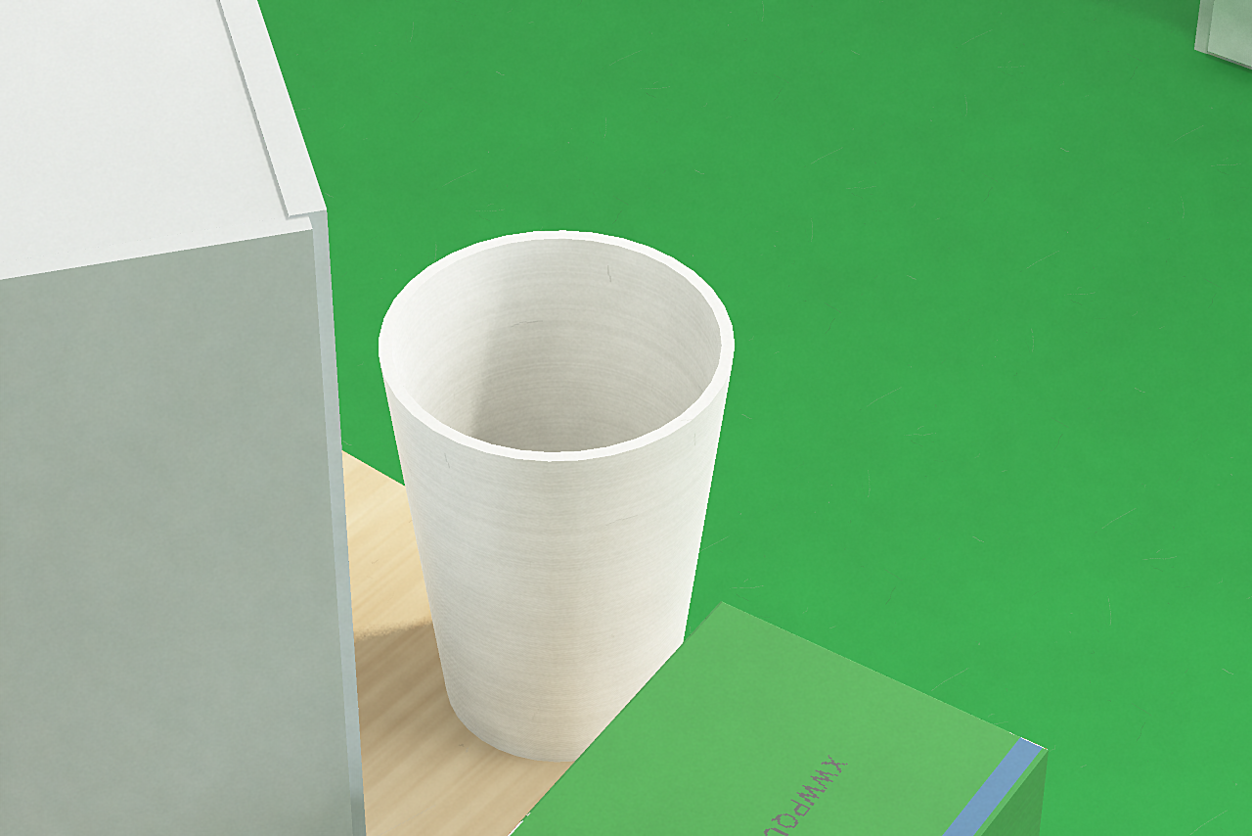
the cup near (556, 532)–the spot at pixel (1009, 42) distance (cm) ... 164
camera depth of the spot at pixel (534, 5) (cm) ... 249
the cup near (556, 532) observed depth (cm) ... 87
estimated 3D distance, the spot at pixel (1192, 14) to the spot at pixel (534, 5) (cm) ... 43
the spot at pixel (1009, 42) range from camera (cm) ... 246
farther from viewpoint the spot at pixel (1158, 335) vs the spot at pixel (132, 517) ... spot at pixel (1158, 335)
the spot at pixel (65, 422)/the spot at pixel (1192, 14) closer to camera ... spot at pixel (65, 422)
